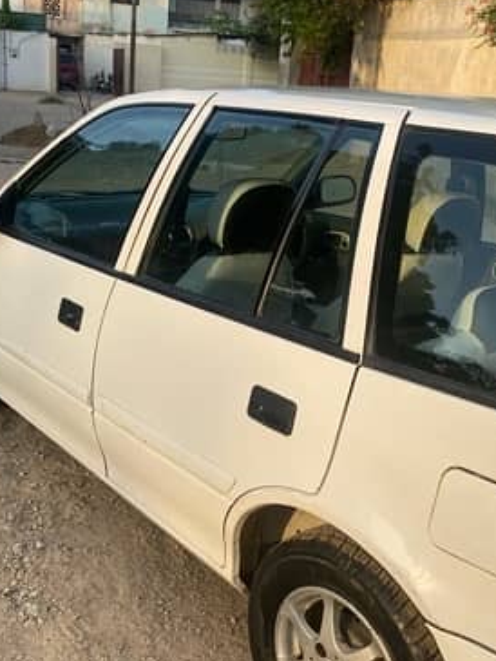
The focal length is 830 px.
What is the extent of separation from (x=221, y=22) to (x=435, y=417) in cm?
4240

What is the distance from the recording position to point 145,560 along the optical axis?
3006mm

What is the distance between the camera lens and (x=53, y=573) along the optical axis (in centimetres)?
290

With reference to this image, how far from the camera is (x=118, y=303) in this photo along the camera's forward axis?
2.66m

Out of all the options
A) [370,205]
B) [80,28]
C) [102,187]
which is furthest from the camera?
[80,28]

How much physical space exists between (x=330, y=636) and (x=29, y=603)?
1.17m

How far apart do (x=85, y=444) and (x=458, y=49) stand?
10375 millimetres

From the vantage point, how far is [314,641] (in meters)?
2.11

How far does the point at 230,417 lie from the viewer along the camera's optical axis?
217cm

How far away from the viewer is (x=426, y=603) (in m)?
1.71

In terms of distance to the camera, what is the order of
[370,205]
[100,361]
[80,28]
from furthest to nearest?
1. [80,28]
2. [100,361]
3. [370,205]

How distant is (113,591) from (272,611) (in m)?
0.86

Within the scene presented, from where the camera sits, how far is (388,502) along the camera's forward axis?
176 cm

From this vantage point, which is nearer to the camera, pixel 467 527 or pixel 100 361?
pixel 467 527

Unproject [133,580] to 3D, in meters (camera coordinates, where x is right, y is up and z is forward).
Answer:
(-0.41, -0.88, 2.89)

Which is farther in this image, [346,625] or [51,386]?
[51,386]

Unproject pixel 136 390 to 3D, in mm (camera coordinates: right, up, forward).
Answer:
(-340, -183, 2522)

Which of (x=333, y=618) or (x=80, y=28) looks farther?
(x=80, y=28)

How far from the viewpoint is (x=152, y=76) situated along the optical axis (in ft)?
142

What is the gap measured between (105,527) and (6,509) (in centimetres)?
43

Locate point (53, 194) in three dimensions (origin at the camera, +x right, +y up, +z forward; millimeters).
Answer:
(-784, 545, 3368)

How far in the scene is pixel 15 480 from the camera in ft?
11.5

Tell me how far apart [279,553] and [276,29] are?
15.1 metres
